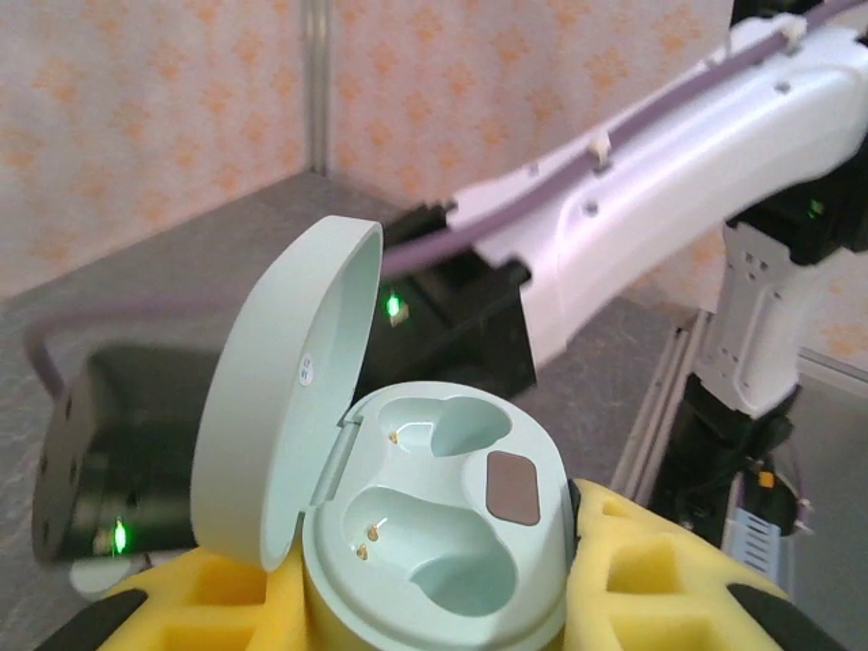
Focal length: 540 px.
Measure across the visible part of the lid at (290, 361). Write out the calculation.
True size ≈ 4.9 cm
Edges: (226, 555), (339, 217)
Apparent size = √((339 − 226)² + (555 − 217)²) = 356 px
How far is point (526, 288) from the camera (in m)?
0.180
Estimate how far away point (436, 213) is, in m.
0.210
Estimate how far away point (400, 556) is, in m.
0.078
